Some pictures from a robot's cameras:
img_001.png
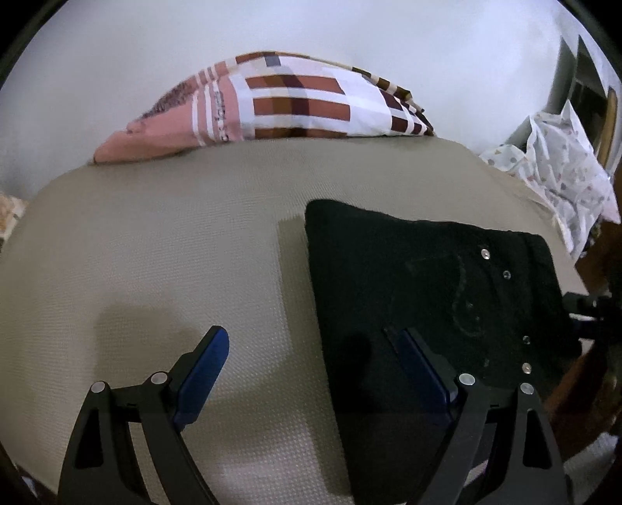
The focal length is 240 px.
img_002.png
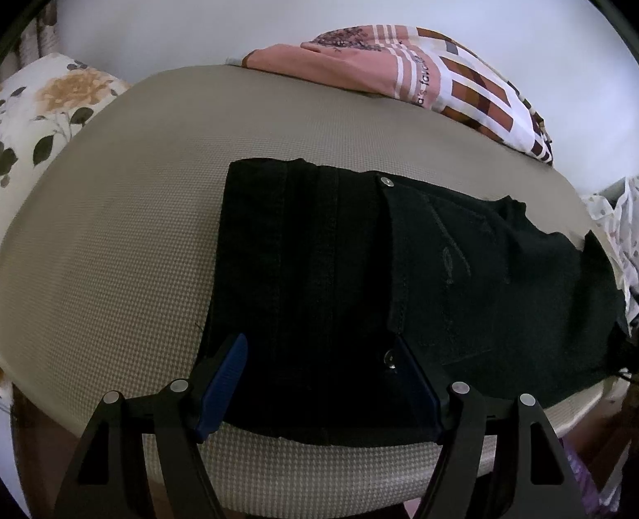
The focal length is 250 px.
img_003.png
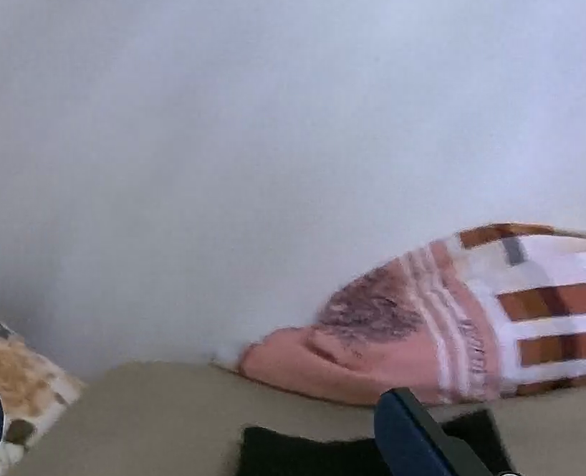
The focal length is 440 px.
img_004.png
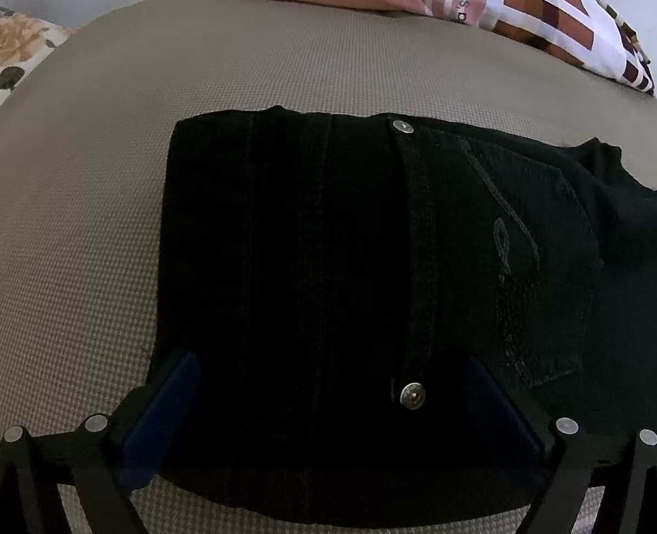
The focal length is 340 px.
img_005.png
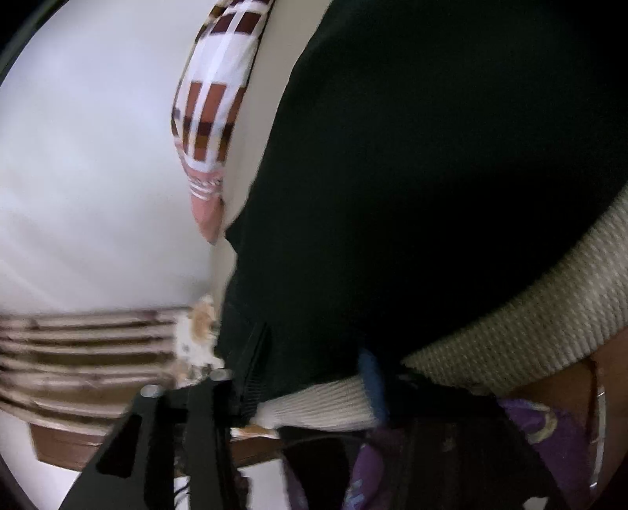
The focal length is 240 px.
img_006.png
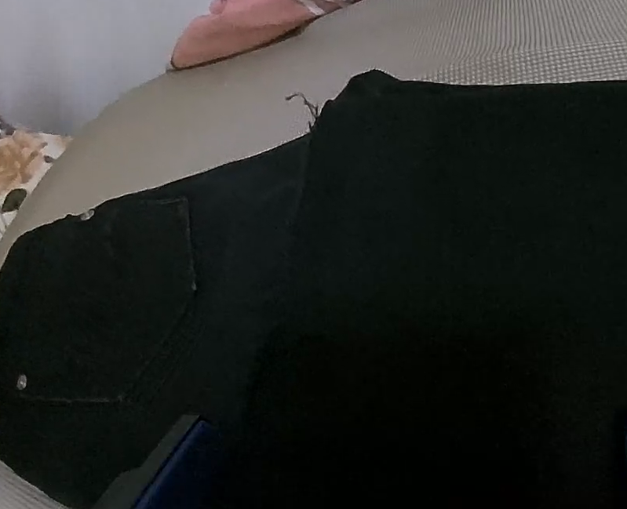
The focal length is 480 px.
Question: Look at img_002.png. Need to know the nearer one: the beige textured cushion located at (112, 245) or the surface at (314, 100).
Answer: The beige textured cushion located at (112, 245)

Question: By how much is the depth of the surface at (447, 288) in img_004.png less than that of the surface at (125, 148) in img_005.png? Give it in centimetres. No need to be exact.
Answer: 35 centimetres

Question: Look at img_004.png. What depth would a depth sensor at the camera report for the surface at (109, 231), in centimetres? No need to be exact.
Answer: ~15 centimetres

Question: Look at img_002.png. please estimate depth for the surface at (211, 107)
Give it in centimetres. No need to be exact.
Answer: ~27 centimetres

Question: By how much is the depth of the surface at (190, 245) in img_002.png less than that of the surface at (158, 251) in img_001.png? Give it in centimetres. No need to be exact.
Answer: 4 centimetres

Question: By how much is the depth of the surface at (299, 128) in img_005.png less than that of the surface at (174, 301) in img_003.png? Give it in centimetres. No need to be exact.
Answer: 58 centimetres

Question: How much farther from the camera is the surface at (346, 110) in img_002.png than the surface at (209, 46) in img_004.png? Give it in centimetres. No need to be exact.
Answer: 5 centimetres

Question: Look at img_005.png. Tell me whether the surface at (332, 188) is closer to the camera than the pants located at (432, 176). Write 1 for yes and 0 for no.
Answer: 0

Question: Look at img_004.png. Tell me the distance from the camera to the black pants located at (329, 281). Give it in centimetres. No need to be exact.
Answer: ~11 centimetres

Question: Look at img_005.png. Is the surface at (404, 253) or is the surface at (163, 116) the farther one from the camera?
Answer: The surface at (163, 116)

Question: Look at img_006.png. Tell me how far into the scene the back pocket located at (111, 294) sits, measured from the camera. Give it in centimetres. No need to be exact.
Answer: ~23 centimetres

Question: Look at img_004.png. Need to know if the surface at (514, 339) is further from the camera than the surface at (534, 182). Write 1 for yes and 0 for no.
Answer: 0

